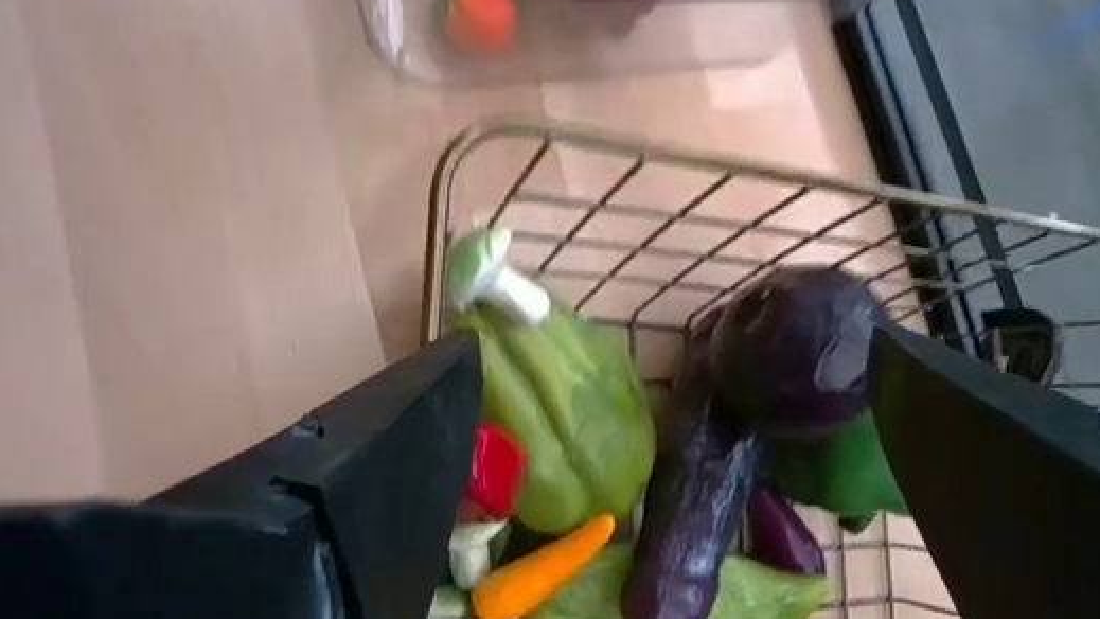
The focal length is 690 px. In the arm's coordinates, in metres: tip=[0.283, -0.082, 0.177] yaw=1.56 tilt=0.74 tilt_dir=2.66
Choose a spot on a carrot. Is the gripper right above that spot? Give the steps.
Carrot: pixel (543, 575)
Spot straight below the gripper: (452, 413)
Gap right in the picture ~ 0.027 m
Gap up in the picture ~ -0.055 m
Picture right, in the arm's axes = (cos(yaw), sin(yaw)) = (cos(1.56), sin(1.56)) = (0.011, 1.000)
Picture up, in the arm's axes = (-sin(yaw), cos(yaw)) = (-1.000, 0.011)
Move = gap right * picture right + gap up * picture up = 0.027 * (0.011, 1.000) + (-0.055) * (-1.000, 0.011) = (0.055, 0.026) m
Target = tip + move = (0.283, -0.082) + (0.055, 0.026) = (0.338, -0.056) m
Distance to move = sqrt(0.055**2 + 0.026**2) = 0.061 m
Lined up (within 0.02 m)? 0.061 >= 0.02, so no
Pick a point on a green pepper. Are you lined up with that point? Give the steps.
Green pepper: pixel (554, 403)
Spot straight below the gripper: (452, 413)
Gap right in the picture ~ 0.023 m
Gap up in the picture ~ 0.001 m
Picture right, in the arm's axes = (cos(yaw), sin(yaw)) = (cos(1.56), sin(1.56)) = (0.011, 1.000)
Picture up, in the arm's axes = (-sin(yaw), cos(yaw)) = (-1.000, 0.011)
Move = gap right * picture right + gap up * picture up = 0.023 * (0.011, 1.000) + 0.001 * (-1.000, 0.011) = (-0.001, 0.023) m
Target = tip + move = (0.283, -0.082) + (-0.001, 0.023) = (0.282, -0.059) m
Distance to move = sqrt((-0.001)**2 + 0.023**2) = 0.023 m
Lined up (within 0.02 m)? 0.023 >= 0.02, so no
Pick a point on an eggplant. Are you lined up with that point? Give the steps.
Eggplant: pixel (789, 352)
Spot straight below the gripper: (452, 413)
Gap right in the picture ~ 0.099 m
Gap up in the picture ~ 0.018 m
Picture right, in the arm's axes = (cos(yaw), sin(yaw)) = (cos(1.56), sin(1.56)) = (0.011, 1.000)
Picture up, in the arm's axes = (-sin(yaw), cos(yaw)) = (-1.000, 0.011)
Move = gap right * picture right + gap up * picture up = 0.099 * (0.011, 1.000) + 0.018 * (-1.000, 0.011) = (-0.017, 0.099) m
Target = tip + move = (0.283, -0.082) + (-0.017, 0.099) = (0.266, 0.017) m
Distance to move = sqrt((-0.017)**2 + 0.099**2) = 0.100 m
Lined up (within 0.02 m)? 0.100 >= 0.02, so no
